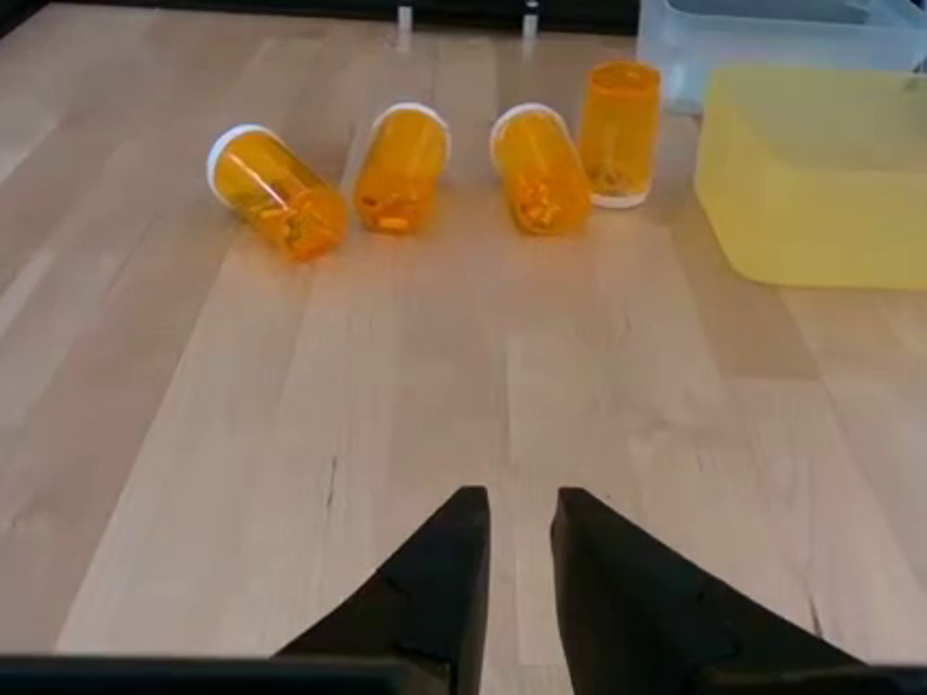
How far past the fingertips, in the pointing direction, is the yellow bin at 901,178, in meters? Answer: Approx. 0.234 meters.
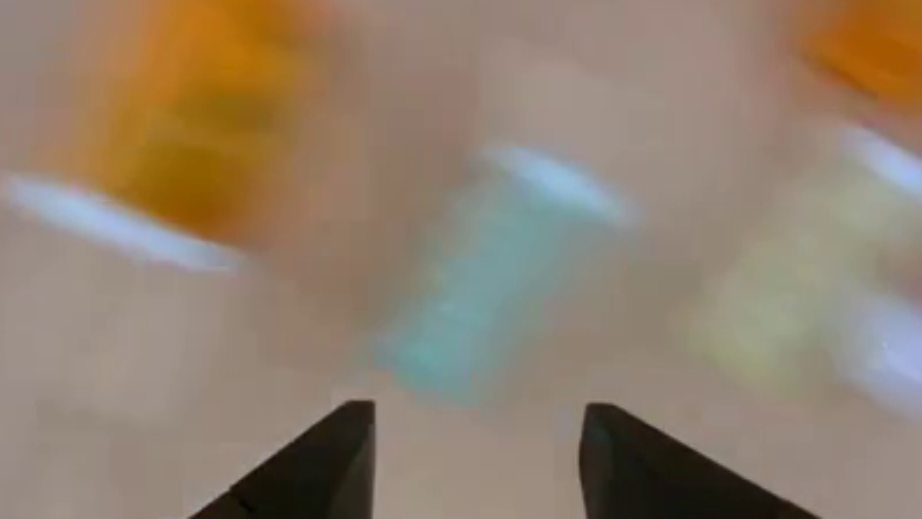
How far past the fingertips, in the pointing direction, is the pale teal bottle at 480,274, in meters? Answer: Approx. 0.087 meters.
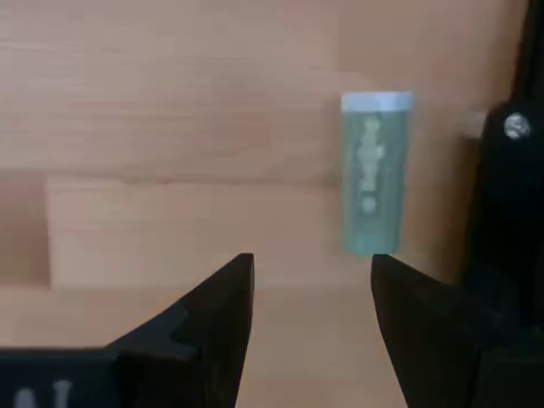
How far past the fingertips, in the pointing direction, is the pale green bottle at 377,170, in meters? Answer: Approx. 0.045 meters.
